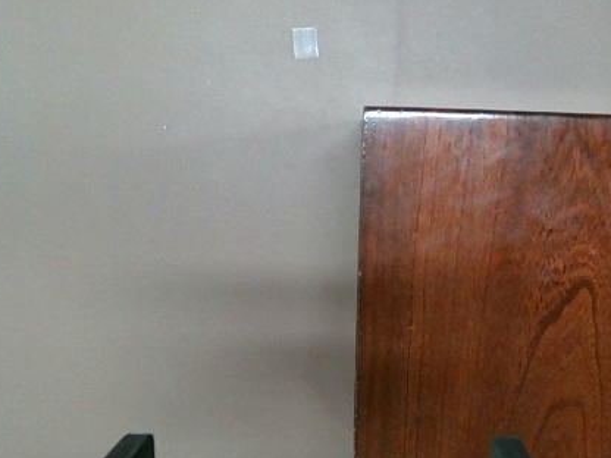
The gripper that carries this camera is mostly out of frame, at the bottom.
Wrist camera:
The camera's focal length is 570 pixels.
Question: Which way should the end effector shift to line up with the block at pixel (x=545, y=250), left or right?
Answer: right

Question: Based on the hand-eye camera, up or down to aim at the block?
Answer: up

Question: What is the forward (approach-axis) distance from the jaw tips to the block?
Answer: ~231 mm

